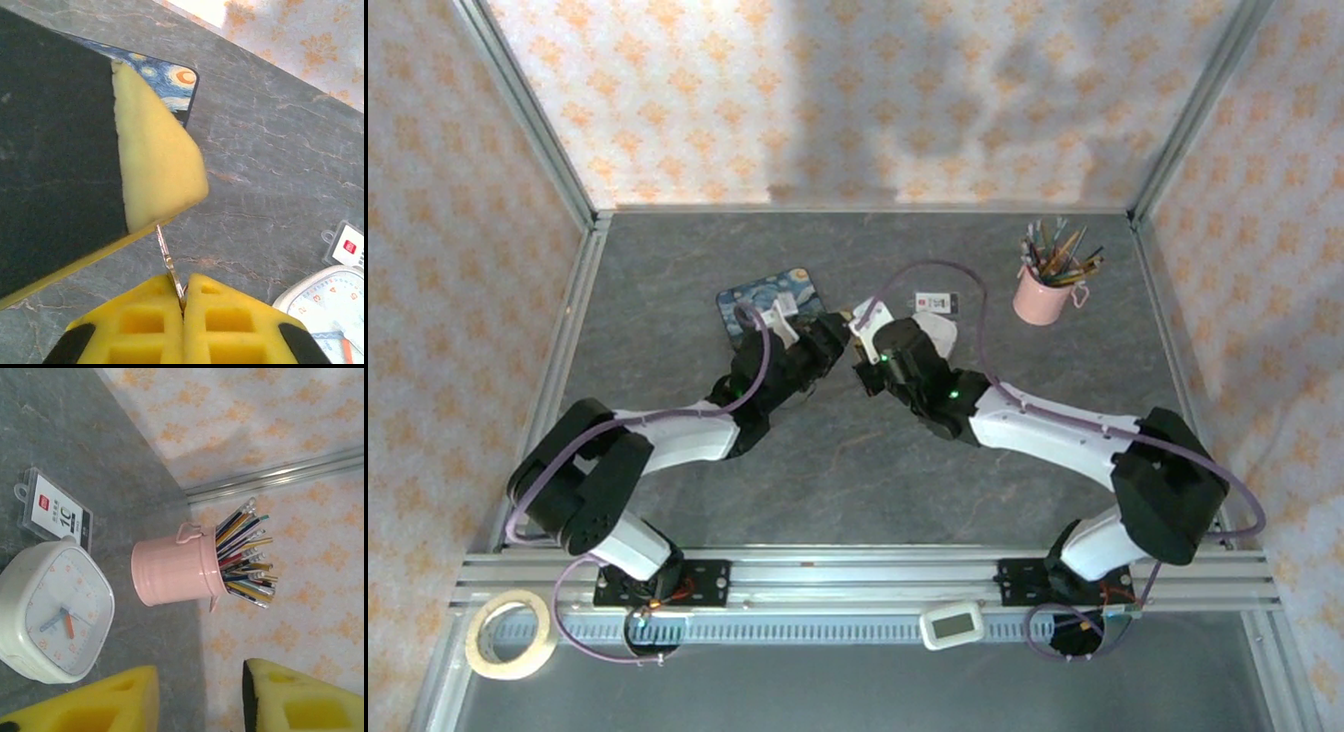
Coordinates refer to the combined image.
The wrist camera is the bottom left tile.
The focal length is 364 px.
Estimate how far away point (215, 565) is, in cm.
43.9
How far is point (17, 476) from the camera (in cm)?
29.9
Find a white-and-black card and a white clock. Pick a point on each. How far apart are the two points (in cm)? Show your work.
White-and-black card: pixel (57, 512), depth ≈ 32.5 cm
White clock: pixel (48, 613), depth ≈ 25.6 cm
Offset in the image plane ≈ 8.1 cm
Depth offset = 32.5 - 25.6 = 6.9 cm
Total distance = √(offset in the image plane² + depth offset²) = √(8.1² + 6.9²) = 10.6 cm
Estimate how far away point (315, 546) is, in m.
0.74
